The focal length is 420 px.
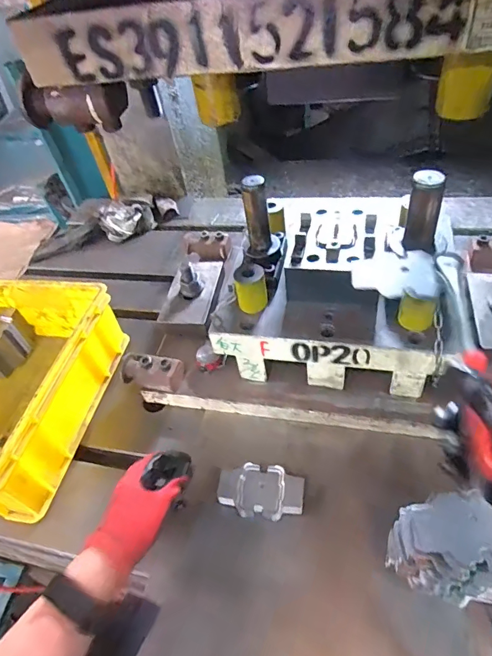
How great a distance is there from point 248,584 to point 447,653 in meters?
0.207

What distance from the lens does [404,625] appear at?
431 mm

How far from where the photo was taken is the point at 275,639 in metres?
0.444

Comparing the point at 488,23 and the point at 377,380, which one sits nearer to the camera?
the point at 488,23

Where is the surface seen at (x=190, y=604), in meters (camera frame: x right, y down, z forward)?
(-0.062, 0.311, 0.474)

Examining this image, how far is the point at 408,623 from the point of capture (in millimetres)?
431

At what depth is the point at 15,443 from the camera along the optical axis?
0.517m

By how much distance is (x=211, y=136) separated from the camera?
4.254 ft

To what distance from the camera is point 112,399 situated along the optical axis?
67.8cm

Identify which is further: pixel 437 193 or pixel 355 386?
pixel 355 386

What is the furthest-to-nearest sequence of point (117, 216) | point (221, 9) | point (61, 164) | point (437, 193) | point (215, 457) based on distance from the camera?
point (61, 164) → point (117, 216) → point (215, 457) → point (437, 193) → point (221, 9)

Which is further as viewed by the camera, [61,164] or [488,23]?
[61,164]

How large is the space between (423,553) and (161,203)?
956 mm

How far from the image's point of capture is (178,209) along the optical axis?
1088mm

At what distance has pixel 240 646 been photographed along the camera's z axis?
444mm

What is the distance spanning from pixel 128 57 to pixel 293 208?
1.216 feet

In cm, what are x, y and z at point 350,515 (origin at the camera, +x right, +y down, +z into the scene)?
(12.6, 22.7, 51.0)

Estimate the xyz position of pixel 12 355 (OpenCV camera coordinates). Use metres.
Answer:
(-0.422, 0.051, 0.763)

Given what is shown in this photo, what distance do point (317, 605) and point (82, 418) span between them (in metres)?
0.416

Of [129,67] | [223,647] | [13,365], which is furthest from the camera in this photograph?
[13,365]

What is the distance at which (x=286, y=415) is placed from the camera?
59.0cm

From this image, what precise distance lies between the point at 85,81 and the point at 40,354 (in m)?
0.579

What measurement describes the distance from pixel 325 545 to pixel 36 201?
2685 mm
